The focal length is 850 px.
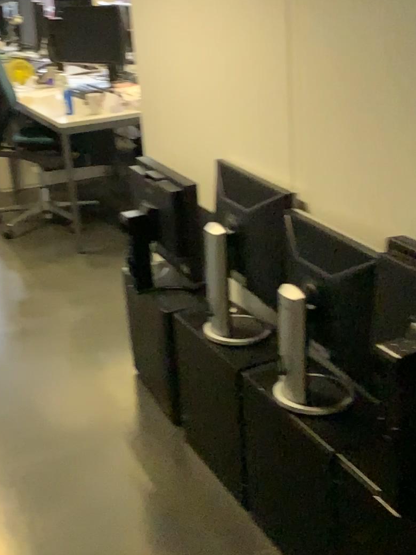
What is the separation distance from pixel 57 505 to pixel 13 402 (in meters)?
0.71

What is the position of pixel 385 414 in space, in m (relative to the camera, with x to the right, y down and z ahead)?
(0.34, 0.26, 1.61)

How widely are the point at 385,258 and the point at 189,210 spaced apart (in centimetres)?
96

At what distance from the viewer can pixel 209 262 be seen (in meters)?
2.38

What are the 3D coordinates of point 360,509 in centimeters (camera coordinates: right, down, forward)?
(33, 49, 182)

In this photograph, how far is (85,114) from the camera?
15.9ft

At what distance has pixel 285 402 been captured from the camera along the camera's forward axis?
2.11m

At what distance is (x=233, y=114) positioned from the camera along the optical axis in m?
2.41

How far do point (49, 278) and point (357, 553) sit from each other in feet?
9.18

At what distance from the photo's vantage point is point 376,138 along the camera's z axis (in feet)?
6.02

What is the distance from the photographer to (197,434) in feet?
8.66

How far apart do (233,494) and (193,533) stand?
18cm

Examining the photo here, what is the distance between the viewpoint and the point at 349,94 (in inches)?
74.6

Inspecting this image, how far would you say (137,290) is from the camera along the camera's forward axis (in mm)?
2938

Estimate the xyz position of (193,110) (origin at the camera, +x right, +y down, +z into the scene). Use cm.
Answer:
(-5, -52, 264)

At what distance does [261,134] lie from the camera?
7.51ft
